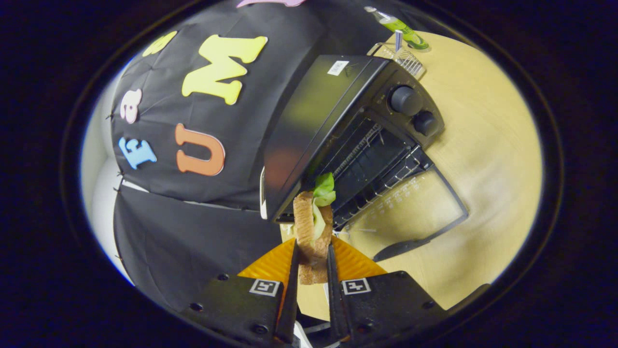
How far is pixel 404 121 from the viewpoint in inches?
6.15

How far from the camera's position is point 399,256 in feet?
0.743

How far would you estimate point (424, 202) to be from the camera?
215 mm

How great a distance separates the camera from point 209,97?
0.445 m

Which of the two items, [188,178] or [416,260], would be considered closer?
[416,260]

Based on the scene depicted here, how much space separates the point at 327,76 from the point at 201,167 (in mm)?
770

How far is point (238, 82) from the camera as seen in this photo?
43.8 cm

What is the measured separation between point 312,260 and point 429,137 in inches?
10.06

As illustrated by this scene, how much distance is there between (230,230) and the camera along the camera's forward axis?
0.781 metres

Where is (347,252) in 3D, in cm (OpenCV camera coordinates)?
(2.7, 6.8, 10.5)

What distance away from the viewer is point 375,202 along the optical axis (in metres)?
0.309

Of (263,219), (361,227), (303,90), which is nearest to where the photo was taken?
(303,90)

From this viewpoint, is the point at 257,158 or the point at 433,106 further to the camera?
the point at 257,158

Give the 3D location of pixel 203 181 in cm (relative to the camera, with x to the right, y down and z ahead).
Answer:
(-60.9, 3.4, 70.3)

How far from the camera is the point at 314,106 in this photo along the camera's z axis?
0.202 meters

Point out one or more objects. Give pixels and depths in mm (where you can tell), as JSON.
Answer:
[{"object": "open toaster oven", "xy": [347, 125]}, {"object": "sandwich", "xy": [313, 232], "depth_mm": 122}, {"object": "lettuce", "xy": [323, 189]}]

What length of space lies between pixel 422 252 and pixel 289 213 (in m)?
0.265

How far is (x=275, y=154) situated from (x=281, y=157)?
0.155 ft
